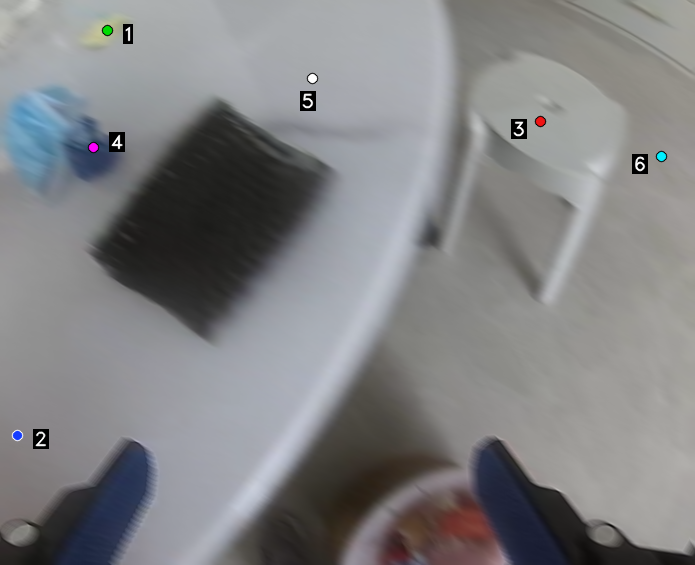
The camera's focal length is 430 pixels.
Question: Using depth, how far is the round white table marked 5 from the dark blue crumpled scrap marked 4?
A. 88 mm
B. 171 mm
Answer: B

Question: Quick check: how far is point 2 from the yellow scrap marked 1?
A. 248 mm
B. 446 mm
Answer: B

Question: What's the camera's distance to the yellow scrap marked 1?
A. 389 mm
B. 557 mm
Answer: A

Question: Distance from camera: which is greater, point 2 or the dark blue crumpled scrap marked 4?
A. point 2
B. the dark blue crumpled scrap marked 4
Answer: B

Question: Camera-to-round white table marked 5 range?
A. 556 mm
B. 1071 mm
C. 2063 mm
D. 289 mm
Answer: D

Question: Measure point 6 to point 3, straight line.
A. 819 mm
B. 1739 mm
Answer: A

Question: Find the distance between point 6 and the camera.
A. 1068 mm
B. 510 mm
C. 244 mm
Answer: A

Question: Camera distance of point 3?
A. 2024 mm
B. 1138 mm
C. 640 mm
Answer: C

